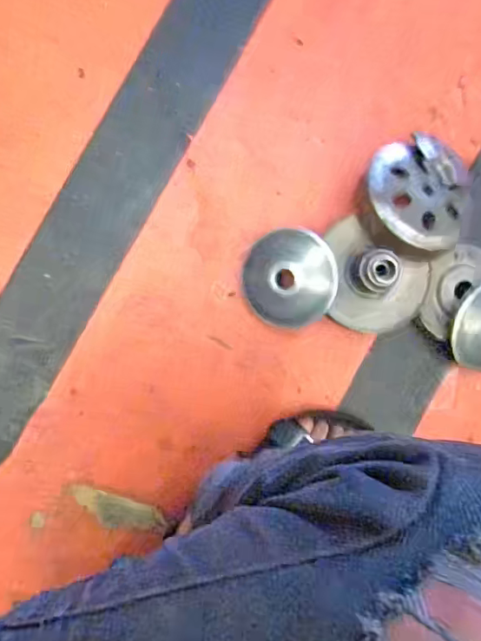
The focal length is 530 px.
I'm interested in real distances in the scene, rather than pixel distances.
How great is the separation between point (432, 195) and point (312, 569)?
0.487 metres

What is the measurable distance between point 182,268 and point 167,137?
0.507 ft

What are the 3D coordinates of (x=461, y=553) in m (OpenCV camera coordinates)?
(0.065, 0.068, 0.155)

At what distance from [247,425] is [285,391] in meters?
0.061

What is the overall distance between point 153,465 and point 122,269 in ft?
0.776

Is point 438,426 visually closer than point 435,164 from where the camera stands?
No

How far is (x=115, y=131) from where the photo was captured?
0.613 metres

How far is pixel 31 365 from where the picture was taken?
2.041 feet

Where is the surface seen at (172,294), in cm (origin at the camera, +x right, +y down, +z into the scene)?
(-8.1, -3.1, 63.0)

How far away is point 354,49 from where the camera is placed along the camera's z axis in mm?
638

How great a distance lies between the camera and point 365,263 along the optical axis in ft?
1.853

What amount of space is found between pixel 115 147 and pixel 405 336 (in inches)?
15.93

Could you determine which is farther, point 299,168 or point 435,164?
point 299,168

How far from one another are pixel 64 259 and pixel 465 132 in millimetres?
509

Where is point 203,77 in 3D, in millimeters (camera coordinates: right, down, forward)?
(-44, -287, 617)

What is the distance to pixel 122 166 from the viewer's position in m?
0.618

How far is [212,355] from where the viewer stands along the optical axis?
64.1 cm

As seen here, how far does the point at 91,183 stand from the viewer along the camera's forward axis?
2.025ft

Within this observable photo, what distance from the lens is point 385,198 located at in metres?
0.563

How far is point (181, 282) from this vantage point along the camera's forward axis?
2.064 ft
